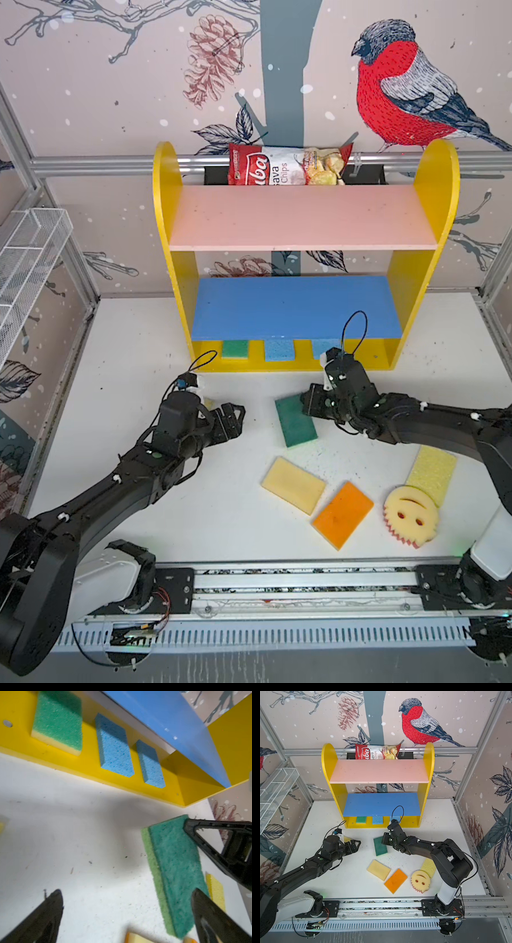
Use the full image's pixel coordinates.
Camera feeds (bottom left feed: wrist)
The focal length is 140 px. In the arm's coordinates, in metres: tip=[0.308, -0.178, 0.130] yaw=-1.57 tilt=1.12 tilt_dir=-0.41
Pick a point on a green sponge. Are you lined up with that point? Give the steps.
Green sponge: pixel (58, 722)
Spot straight below the gripper: (62, 897)
Error right in the image: about -0.065 m
Error up in the image: about 0.218 m
Image right, in the arm's axes = (cos(yaw), sin(yaw)) = (cos(-1.57), sin(-1.57)) = (0.001, -1.000)
Image up, in the arm's axes = (-sin(yaw), cos(yaw)) = (1.000, 0.001)
Move = error right * image right + error up * image up = -0.065 * (0.001, -1.000) + 0.218 * (1.000, 0.001) = (0.218, 0.065) m
Target = tip + move = (0.308, -0.178) + (0.218, 0.065) = (0.526, -0.113) m
Length of the move = sqrt(0.218^2 + 0.065^2) = 0.227 m
Lined up (within 0.02 m)? 0.227 >= 0.02, so no
